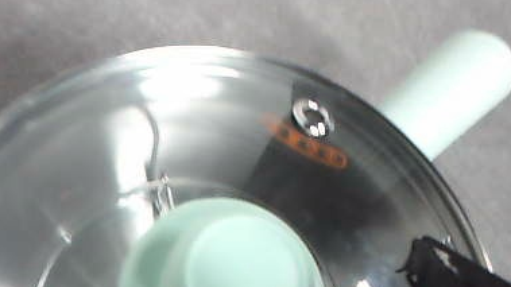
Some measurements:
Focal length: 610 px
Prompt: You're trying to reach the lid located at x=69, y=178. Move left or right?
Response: To reach the lid located at x=69, y=178, the hand has to go left.

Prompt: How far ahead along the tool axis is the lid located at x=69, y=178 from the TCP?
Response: The gripper's remaining advance to be level with the lid located at x=69, y=178 is 6.4 centimetres.

